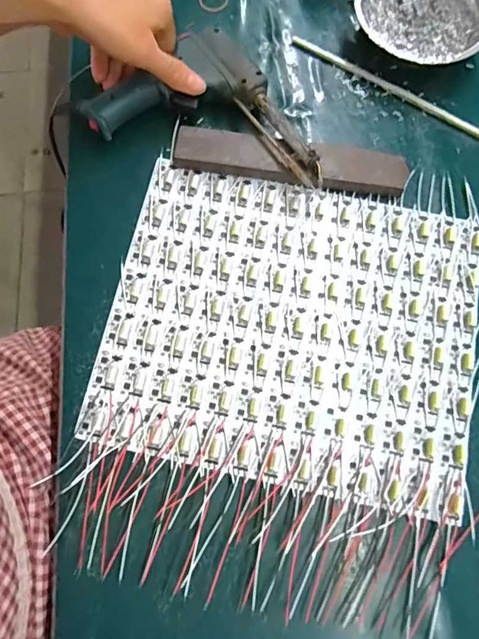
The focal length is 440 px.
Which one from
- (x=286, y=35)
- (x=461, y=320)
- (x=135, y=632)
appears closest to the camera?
(x=135, y=632)

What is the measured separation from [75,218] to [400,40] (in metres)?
0.355

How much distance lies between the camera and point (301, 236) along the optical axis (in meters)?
0.369

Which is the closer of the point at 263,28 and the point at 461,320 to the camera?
the point at 461,320

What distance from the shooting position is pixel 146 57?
328mm

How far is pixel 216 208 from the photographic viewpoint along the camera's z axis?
373mm

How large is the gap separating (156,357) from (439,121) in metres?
0.339

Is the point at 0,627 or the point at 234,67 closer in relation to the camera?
the point at 0,627

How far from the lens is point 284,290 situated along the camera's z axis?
0.359 metres

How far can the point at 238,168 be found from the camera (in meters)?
0.369

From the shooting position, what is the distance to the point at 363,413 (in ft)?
1.121

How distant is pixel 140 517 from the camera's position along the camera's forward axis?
1.053 ft

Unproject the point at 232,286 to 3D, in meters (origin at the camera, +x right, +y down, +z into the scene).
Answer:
(-0.006, -0.028, 0.359)

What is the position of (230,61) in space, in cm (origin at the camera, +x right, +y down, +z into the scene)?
(-0.8, -22.6, 36.7)

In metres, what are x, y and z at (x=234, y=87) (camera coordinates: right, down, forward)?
(-0.004, -0.202, 0.367)

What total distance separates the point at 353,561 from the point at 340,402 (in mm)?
109

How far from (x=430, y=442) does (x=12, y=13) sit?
1.424ft

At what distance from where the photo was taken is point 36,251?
3.598 ft

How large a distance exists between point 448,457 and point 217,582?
0.191 meters

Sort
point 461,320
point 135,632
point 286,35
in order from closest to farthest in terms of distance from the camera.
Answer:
point 135,632 < point 461,320 < point 286,35

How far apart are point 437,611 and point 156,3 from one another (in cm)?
49.2

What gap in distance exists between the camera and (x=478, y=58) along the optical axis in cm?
42.5
